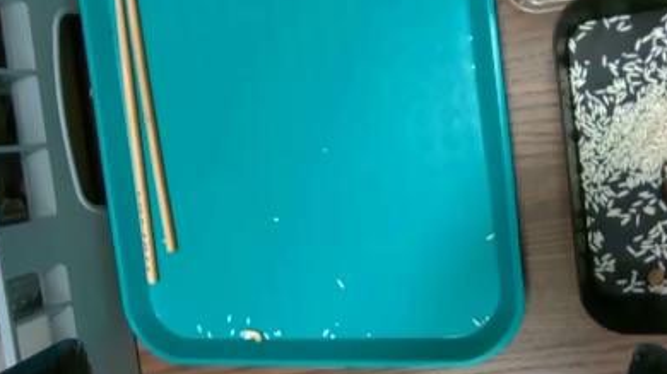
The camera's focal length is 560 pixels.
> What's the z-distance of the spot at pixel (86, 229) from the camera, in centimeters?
42.7
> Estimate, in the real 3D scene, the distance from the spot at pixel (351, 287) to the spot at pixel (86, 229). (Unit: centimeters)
20.6
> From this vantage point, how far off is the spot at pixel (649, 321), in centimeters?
31.7
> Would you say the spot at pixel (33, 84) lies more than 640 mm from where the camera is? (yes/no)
no
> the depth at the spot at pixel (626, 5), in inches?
12.0
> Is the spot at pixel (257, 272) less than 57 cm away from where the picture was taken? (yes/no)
yes
